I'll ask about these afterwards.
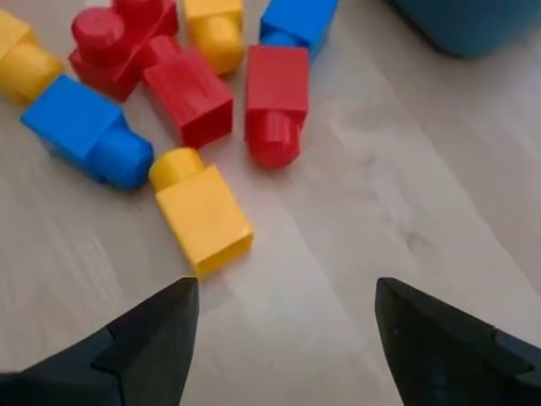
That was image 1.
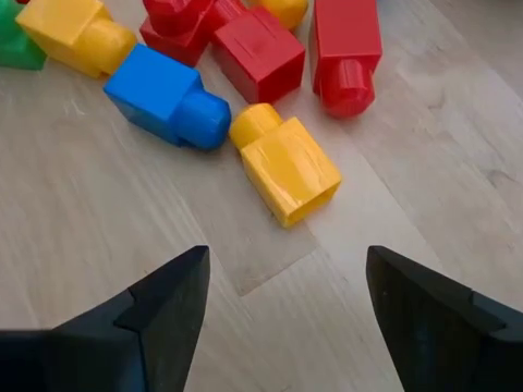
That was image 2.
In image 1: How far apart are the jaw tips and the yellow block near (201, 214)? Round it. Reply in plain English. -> 8 centimeters in a straight line.
